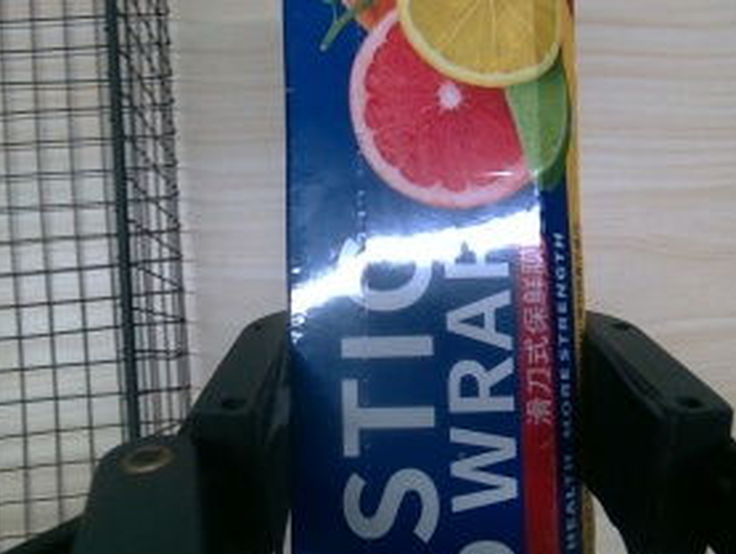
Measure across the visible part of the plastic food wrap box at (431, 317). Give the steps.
Actual span ≈ 4.3 cm
Edge pixels: (287, 320), (567, 315)
Span in pixels = √((567 - 287)² + (320 - 315)²) = 280 px
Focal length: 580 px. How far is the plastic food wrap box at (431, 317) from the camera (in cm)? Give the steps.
Depth = focal length · actual span / span in pixels = 580 · 4.3 / 280 = 8.9 cm
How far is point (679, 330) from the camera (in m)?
0.255
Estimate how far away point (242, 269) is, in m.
0.239
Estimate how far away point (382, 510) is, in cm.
8.5
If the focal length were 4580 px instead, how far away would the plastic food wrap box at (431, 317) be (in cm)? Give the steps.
Depth = focal length · actual span / span in pixels = 4580 · 4.3 / 280 = 70.3 cm
